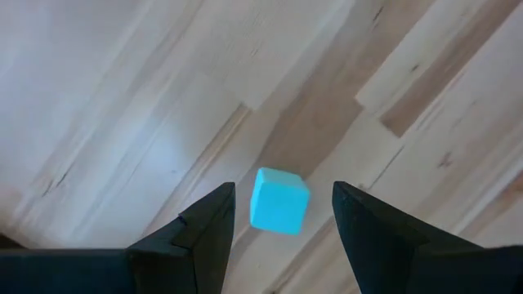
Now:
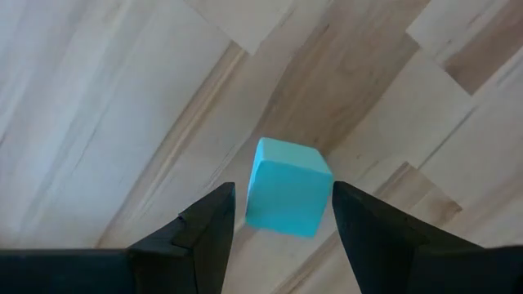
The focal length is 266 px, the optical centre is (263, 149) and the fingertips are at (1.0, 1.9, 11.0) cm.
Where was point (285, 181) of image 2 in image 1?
[279, 195]
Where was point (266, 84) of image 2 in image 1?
[263, 132]
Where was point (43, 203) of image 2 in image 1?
[94, 217]
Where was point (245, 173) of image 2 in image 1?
[248, 193]
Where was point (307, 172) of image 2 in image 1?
[293, 191]
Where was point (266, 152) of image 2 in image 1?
[265, 177]
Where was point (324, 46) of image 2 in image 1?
[301, 107]
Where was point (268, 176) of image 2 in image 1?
[266, 194]
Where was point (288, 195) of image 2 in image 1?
[281, 205]
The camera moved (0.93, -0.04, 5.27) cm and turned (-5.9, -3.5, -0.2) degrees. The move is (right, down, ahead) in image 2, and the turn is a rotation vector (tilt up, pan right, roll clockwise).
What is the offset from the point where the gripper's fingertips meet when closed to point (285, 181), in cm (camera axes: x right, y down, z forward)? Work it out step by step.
Match in image 1: (279, 195)
Lens distortion: small, but the point shifts too little to triangulate reliably
Depth ≈ 9.8 cm
Right of the camera = (x - centre x) × depth / focal length = (285 - 263) × 9.8 / 266 = 0.8 cm
Down from the camera = (y - centre y) × depth / focal length = (181 - 149) × 9.8 / 266 = 1.2 cm
From the fingertips = (right, down, depth) - fingertips = (0.8, 1.2, 9.8) - (1.0, 1.9, 11.0) = (-0.2, -0.7, -1.2) cm
Would the fingertips close on that exact spot? maybe
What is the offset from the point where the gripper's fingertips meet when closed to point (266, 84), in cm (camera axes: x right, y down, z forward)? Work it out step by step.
Match in image 1: (263, 132)
Lens distortion: small
With the camera's turn undone = (263, 132) rotated by (5.9, 3.5, 0.2) degrees = (279, 104)
Disparity in y = 104 - 84 = 20 px
Pixels from centre = 104 - 149 = -45 px
Depth = (focal length × move down - pixels from centre × move ahead) / disparity = (266 × (-0.04) - (-45) × 5.27) / 20 = (-10.64 - (-237.15)) / 20 = 226.51 / 20 = 11.3 cm
Right of the camera = (x - centre x) × depth / focal length = (266 - 263) × 11.3 / 266 = 0.1 cm
Down from the camera = (y - centre y) × depth / focal length = (84 - 149) × 11.3 / 266 = -2.8 cm
From the fingertips = (right, down, depth) - fingertips = (0.1, -2.8, 11.3) - (1.0, 1.9, 11.0) = (-0.9, -4.7, 0.3) cm
Would the fingertips close on that exact spot? no
